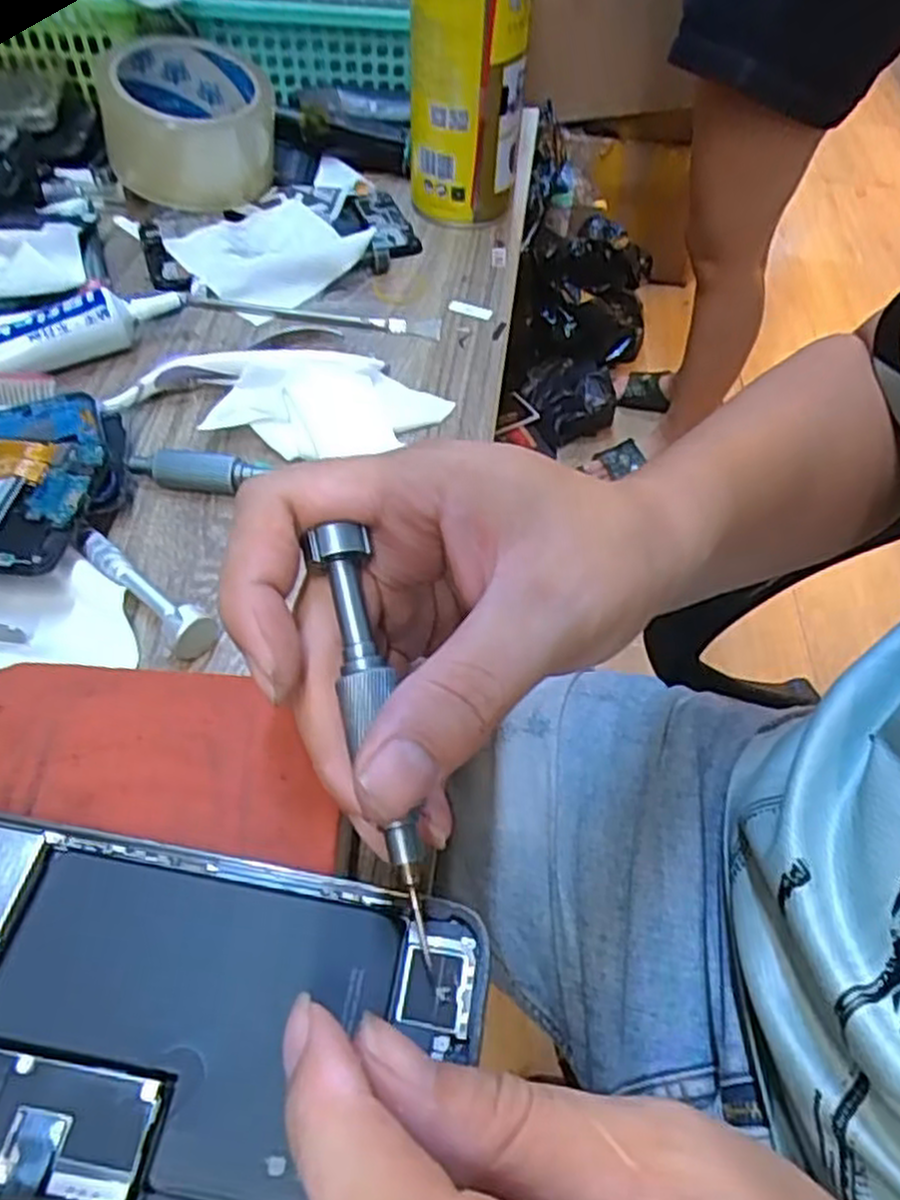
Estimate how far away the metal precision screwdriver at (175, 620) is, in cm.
30.0
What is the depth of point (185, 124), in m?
0.461
